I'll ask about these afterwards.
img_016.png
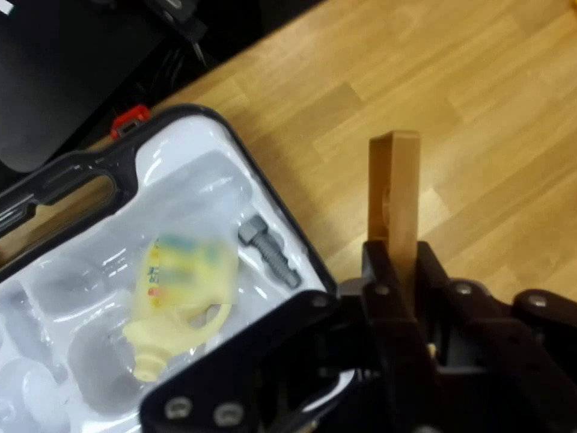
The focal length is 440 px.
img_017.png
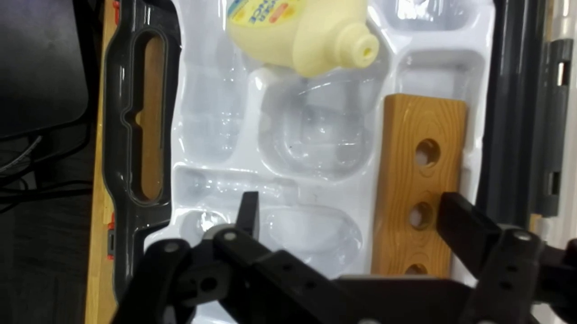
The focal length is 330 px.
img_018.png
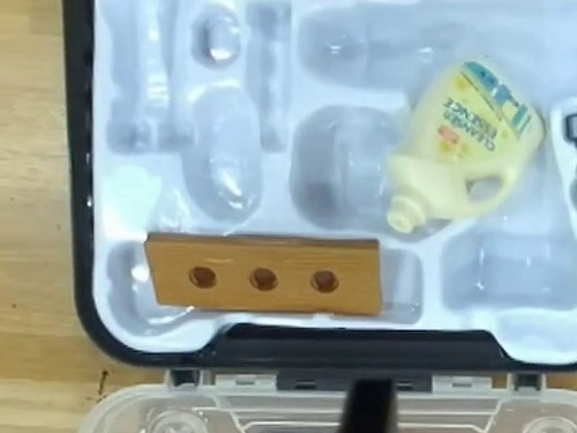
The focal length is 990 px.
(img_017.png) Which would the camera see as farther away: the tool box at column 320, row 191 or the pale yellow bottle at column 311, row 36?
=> The tool box.
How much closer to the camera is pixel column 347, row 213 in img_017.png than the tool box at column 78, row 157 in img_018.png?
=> 345mm.
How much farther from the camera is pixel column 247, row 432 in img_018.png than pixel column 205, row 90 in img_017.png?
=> 370mm.
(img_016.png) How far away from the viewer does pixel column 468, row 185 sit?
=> 348mm.
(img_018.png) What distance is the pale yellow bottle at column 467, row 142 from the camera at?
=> 455mm.
